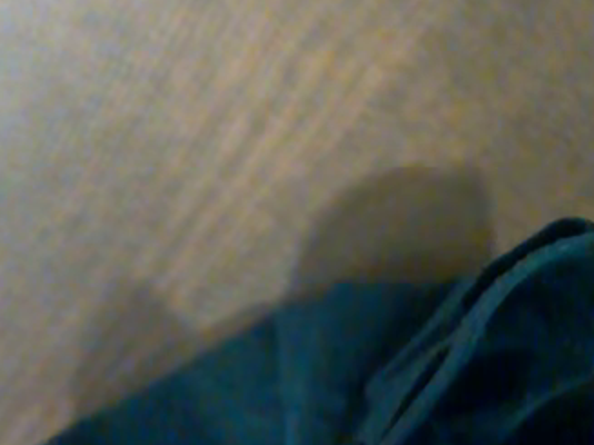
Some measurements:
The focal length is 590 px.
- What's the depth of point (284, 191) in this frame? (Unit: meters) A rough figure will do.
- 0.15 m
- I'd like to know the distance between point (82, 144) and point (487, 118). (Unit: meters) A rough figure will do.
- 0.12 m
- Calculate the distance from point (495, 389) to point (433, 111). (Unit: meters) A rough figure will do.
- 0.06 m
